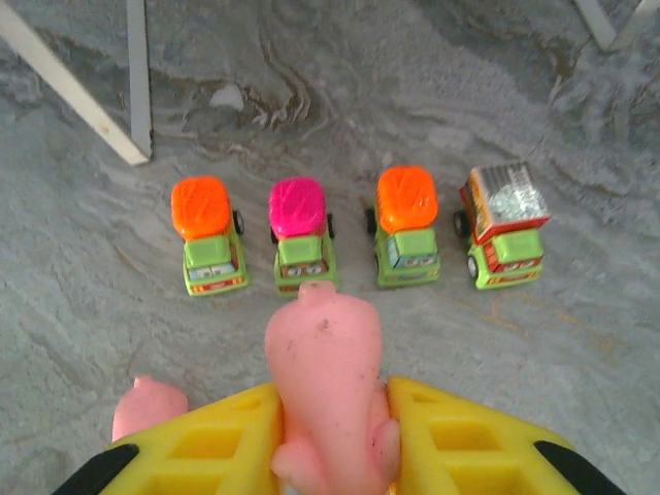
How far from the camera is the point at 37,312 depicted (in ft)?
0.679

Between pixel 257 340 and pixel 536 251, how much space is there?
0.133 meters

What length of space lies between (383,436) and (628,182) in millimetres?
208

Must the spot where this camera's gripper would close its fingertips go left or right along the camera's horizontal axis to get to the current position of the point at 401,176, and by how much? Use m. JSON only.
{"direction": "right", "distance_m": 0.030}

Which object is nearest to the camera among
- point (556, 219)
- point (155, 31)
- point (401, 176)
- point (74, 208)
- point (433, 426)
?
point (433, 426)

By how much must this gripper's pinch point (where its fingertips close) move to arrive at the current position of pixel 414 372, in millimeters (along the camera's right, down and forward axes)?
(37, 22, 91)

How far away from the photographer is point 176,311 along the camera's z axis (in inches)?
7.95

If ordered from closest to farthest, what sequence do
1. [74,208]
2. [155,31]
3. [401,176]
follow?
[401,176], [74,208], [155,31]

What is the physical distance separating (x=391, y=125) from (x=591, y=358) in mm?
154

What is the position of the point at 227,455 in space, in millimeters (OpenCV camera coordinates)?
(-18, 36, 70)

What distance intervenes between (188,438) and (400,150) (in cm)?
18.7

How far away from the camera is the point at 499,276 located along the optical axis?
18.2cm

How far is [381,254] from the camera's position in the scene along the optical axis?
18.7 centimetres

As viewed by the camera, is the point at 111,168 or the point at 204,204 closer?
the point at 204,204

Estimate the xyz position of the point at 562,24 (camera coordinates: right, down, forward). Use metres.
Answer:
(0.142, -0.137, 0.244)

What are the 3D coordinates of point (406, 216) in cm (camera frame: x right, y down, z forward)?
(3.2, -1.4, 17.3)

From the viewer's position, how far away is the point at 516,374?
0.593ft

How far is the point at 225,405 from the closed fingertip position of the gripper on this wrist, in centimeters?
2.7

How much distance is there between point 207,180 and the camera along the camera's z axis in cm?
18.6

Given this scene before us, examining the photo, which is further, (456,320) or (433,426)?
(456,320)

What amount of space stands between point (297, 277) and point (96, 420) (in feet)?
0.383

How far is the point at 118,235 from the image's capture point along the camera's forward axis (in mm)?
218

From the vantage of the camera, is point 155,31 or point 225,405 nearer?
point 225,405

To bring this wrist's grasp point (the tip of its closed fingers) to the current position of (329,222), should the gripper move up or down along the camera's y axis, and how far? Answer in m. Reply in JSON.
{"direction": "up", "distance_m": 0.048}

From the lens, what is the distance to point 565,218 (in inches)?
8.01

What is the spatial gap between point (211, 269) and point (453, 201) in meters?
0.126

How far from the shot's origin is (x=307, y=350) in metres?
0.077
